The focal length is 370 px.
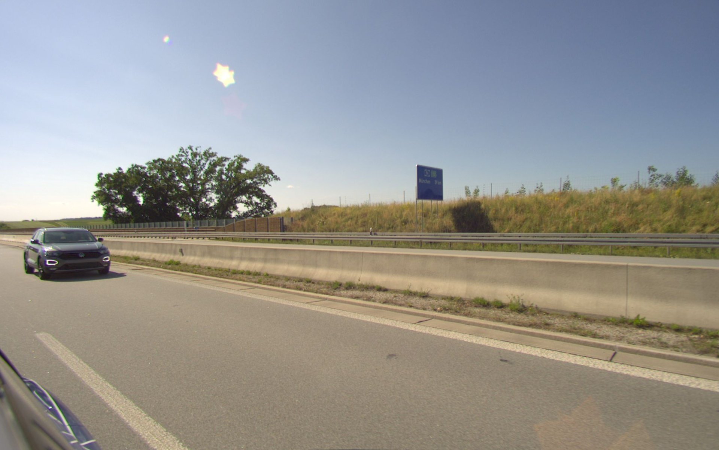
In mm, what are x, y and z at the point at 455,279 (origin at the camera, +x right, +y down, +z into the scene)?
(1889, 1010, 6965)

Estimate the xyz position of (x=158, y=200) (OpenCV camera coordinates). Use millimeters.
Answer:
(-39389, -4472, 75134)

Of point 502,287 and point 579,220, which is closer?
point 502,287

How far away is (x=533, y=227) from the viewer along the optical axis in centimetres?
2231

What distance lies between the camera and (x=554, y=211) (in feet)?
75.1

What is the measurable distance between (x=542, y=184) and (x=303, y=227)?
20886 millimetres

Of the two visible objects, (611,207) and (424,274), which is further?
(611,207)

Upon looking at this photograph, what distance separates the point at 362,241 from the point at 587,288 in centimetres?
2446

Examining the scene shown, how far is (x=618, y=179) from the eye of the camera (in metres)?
27.3

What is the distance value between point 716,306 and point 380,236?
20.6 metres

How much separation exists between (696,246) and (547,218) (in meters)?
6.99

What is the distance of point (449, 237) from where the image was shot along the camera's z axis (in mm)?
21868

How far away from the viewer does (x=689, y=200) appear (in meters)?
19.1

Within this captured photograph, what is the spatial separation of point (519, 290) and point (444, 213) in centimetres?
2260

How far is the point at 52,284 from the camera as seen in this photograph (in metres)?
10.2

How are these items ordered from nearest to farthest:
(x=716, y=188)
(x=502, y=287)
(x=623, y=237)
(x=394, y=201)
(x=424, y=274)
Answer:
(x=502, y=287), (x=424, y=274), (x=623, y=237), (x=716, y=188), (x=394, y=201)

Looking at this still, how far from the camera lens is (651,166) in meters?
24.9

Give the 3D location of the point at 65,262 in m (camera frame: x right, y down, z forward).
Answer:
(-11.06, 1.43, 14.32)

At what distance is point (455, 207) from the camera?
28.0 metres

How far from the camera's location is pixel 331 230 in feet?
110

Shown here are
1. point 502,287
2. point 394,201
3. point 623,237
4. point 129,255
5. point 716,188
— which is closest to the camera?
point 502,287

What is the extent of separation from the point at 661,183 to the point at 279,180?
57728 mm

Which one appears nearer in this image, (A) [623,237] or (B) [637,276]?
(B) [637,276]
